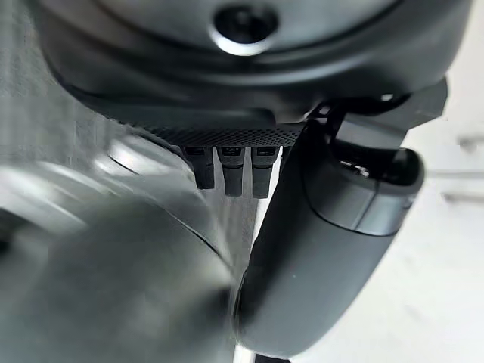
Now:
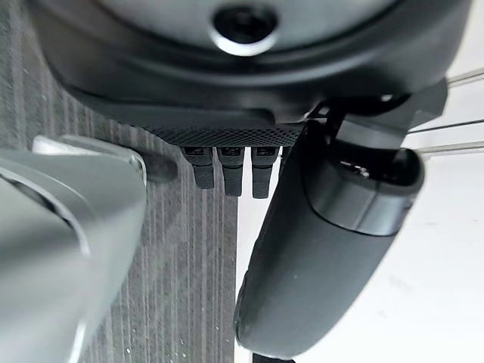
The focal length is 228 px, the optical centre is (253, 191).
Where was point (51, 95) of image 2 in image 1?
hidden
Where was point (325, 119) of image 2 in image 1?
on the gripper
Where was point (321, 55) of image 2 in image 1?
on the gripper
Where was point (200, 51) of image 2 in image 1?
on the gripper
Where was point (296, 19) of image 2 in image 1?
on the gripper
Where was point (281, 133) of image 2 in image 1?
on the gripper
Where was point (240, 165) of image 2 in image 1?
on the gripper
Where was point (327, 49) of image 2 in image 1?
on the gripper
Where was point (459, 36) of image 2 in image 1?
on the gripper
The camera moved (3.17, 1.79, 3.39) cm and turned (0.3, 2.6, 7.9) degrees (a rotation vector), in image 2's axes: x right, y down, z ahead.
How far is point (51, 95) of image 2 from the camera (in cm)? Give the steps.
Same point in image 1: hidden, so can't triangulate
Depth by eye ≈ 41.6 cm
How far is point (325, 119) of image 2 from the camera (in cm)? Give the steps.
Same point in image 1: it moves with the camera, so can't triangulate
Depth by eye ≈ 6.5 cm
